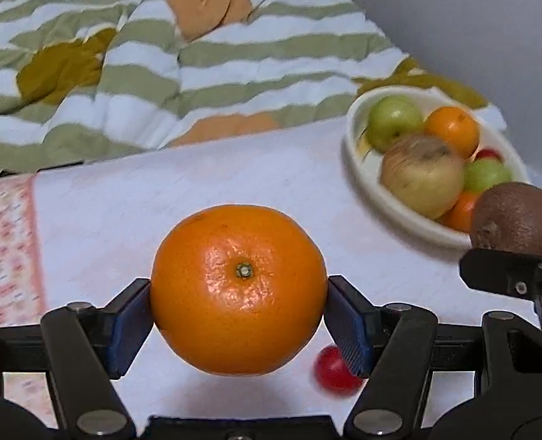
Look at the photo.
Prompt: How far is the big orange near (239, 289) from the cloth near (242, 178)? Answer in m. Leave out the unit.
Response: 0.262

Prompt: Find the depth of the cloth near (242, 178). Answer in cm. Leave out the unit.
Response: 38.7

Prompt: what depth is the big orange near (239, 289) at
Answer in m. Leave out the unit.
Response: 0.130

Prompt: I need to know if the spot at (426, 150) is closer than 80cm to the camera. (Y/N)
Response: Y.

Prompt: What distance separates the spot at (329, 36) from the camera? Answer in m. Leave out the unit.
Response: 0.905

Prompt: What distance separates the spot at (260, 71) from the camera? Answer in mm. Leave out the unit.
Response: 814

